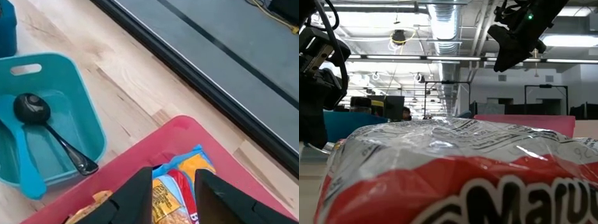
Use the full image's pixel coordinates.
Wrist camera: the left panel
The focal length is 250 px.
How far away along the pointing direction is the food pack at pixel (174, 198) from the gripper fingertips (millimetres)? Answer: 114
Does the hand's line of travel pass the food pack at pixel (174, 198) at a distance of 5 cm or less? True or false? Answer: False.
